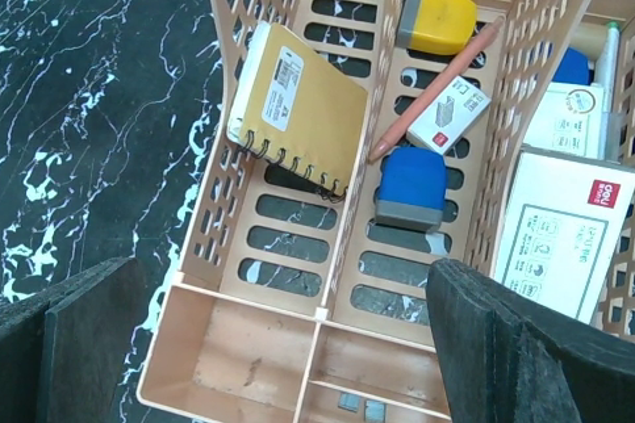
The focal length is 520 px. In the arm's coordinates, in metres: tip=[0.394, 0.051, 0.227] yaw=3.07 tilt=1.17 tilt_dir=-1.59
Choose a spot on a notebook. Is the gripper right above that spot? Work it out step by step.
Notebook: pixel (299, 112)
Spot straight below the gripper: (313, 309)
Offset right in the picture ≈ -0.010 m
Offset up in the picture ≈ 0.123 m
Picture right, in the arm's axes = (cos(yaw), sin(yaw)) = (cos(3.07), sin(3.07)) = (-0.997, 0.072)
Picture up, in the arm's axes = (-sin(yaw), cos(yaw)) = (-0.072, -0.997)
Move = offset right × picture right + offset up × picture up = -0.010 × (-0.997, 0.072) + 0.123 × (-0.072, -0.997) = (0.001, -0.123) m
Target = tip + move = (0.394, 0.051) + (0.001, -0.123) = (0.395, -0.072) m
Length of the move = √(0.001² + (-0.123)²) = 0.123 m
Lined up (within 0.02 m)? 0.123 ≥ 0.02, so no
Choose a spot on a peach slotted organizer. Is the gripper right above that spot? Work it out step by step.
Peach slotted organizer: pixel (293, 329)
Spot straight below the gripper: (313, 309)
Offset right in the picture ≈ -0.020 m
Offset up in the picture ≈ -0.004 m
Picture right, in the arm's axes = (cos(yaw), sin(yaw)) = (cos(3.07), sin(3.07)) = (-0.997, 0.072)
Picture up, in the arm's axes = (-sin(yaw), cos(yaw)) = (-0.072, -0.997)
Move = offset right × picture right + offset up × picture up = -0.020 × (-0.997, 0.072) + (-0.004) × (-0.072, -0.997) = (0.020, 0.003) m
Target = tip + move = (0.394, 0.051) + (0.020, 0.003) = (0.414, 0.054) m
Length of the move = √(0.020² + 0.003²) = 0.02022 m
Lined up (within 0.02 m)? 0.02022 ≥ 0.02, so no
